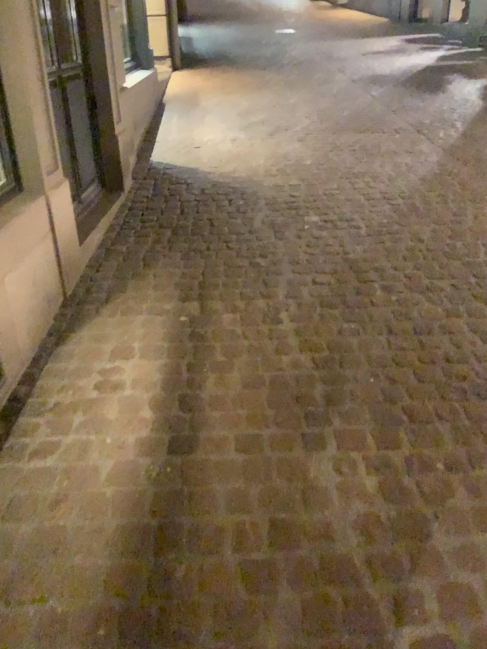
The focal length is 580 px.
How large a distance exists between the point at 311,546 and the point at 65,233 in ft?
5.47

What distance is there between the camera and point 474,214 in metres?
3.40

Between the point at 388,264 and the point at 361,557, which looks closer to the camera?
the point at 361,557

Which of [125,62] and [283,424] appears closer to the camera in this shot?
[283,424]

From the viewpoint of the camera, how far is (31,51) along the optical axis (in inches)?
87.8

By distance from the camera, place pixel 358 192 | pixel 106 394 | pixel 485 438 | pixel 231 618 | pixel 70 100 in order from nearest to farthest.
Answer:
pixel 231 618 < pixel 485 438 < pixel 106 394 < pixel 70 100 < pixel 358 192

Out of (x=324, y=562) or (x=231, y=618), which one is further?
(x=324, y=562)

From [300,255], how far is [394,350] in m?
0.91

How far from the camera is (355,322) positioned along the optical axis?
2404 millimetres

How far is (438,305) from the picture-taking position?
8.20ft

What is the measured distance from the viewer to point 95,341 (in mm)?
2318

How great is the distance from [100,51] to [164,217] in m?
1.02

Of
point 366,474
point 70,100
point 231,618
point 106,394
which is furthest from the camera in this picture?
point 70,100

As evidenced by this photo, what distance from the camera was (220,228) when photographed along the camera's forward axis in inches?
129

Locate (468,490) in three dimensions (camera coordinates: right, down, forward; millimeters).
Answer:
(632, 466, 1647)

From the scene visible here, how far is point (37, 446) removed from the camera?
1.81 metres

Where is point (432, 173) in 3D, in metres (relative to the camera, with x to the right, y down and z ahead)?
(1.34, -1.07, 4.08)

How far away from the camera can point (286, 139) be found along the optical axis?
4803 millimetres

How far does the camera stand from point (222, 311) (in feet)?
8.20

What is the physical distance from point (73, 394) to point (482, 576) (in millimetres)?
1366

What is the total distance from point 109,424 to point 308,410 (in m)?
0.65

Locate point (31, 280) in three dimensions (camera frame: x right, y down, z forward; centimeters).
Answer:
(-79, -16, 218)

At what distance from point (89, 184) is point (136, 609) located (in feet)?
8.27
